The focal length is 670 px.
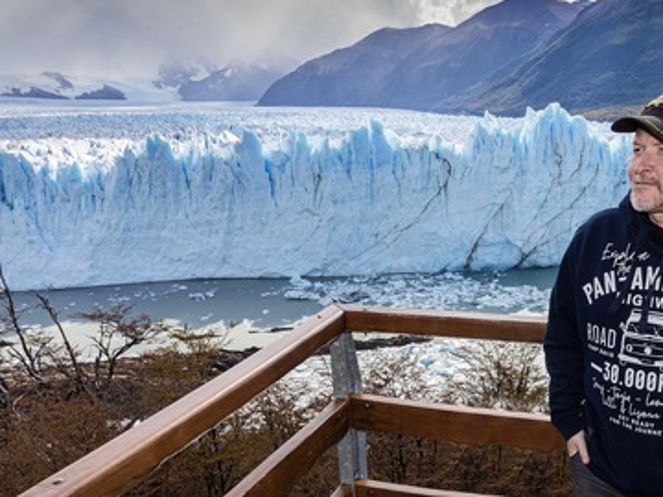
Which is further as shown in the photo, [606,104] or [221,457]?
[606,104]

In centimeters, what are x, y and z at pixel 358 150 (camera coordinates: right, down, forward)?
(87, -314, 2169)

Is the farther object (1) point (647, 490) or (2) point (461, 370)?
(2) point (461, 370)

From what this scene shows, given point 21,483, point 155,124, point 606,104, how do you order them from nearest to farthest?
1. point 21,483
2. point 155,124
3. point 606,104

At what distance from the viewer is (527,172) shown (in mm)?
21417

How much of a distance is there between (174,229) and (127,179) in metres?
2.18

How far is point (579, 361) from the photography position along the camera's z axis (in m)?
1.62

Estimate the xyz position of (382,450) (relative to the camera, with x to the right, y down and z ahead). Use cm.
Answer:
(87, 344, 1116)

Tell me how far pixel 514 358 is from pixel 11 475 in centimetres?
968

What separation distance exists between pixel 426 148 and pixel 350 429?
65.9ft

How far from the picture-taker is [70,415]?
940 centimetres

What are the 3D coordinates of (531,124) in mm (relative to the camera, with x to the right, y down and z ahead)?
(6313, -3893, 21236)

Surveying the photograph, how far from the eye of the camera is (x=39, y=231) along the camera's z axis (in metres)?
22.4

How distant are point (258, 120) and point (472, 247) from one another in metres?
37.3

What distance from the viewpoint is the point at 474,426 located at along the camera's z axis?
6.06 feet

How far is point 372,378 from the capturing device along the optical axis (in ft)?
44.4

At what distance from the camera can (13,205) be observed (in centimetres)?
2200

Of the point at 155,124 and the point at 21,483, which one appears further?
the point at 155,124

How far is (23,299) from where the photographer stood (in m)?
22.4

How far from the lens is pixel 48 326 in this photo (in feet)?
62.1

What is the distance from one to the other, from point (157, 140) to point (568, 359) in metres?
21.2

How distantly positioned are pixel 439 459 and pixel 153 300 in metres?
12.8

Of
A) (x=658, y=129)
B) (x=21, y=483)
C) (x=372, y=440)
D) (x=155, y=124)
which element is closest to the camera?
(x=658, y=129)
